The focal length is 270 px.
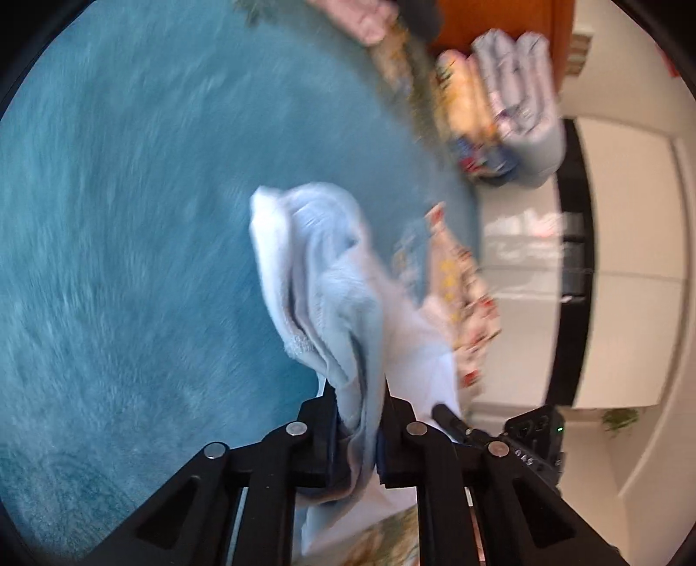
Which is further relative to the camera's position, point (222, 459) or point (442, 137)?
point (442, 137)

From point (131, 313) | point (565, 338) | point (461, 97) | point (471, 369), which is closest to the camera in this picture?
point (131, 313)

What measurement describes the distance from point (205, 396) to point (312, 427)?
0.068 metres

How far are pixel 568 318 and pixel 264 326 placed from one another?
1997 mm

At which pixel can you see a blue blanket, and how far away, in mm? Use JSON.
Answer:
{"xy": [130, 217], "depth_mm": 76}

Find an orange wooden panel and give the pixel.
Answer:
[496,21]

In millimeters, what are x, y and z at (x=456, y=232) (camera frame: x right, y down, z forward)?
(297, -205, 692)

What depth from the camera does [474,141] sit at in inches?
27.23

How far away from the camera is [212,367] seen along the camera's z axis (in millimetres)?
117

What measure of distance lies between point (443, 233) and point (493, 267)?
1.220 m

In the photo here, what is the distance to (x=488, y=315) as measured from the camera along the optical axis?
1.438 feet

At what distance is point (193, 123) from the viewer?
0.300 feet

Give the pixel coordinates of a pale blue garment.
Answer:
[322,278]

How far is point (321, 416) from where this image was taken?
86 mm

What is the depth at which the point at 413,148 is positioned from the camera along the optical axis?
0.393 metres

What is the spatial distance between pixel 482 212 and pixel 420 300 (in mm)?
1334

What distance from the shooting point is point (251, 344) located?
0.459 ft

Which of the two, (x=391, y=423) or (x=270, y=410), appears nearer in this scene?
(x=391, y=423)

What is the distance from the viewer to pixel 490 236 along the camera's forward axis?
1.435 m

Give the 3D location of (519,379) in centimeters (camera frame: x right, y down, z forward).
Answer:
(116.6, 51.1, 152.9)
